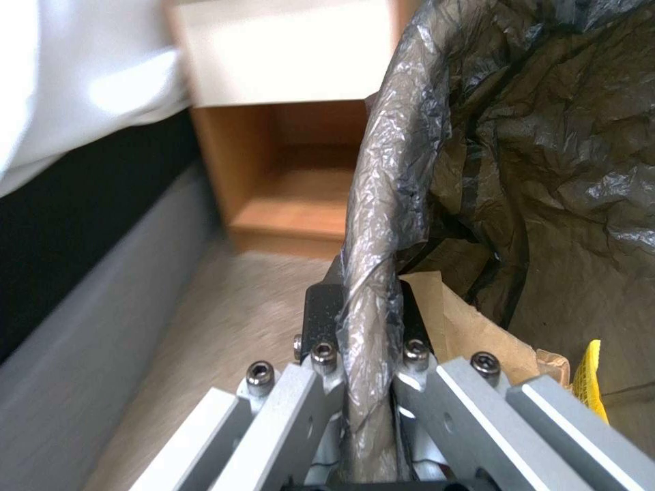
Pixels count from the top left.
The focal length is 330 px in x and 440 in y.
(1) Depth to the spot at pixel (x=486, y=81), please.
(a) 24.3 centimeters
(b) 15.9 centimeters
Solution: (b) 15.9 centimeters
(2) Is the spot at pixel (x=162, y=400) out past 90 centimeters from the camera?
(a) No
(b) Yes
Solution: (a) No
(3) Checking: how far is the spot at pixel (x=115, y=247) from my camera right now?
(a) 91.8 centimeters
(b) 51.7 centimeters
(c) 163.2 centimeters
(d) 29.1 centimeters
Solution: (b) 51.7 centimeters
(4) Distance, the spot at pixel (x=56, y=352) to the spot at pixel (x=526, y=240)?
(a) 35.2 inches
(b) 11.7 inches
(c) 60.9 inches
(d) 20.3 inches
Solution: (d) 20.3 inches
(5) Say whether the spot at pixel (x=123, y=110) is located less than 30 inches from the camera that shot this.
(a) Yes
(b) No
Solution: (a) Yes
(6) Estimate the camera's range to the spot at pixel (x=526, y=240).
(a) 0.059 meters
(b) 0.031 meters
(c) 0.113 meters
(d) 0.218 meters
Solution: (d) 0.218 meters
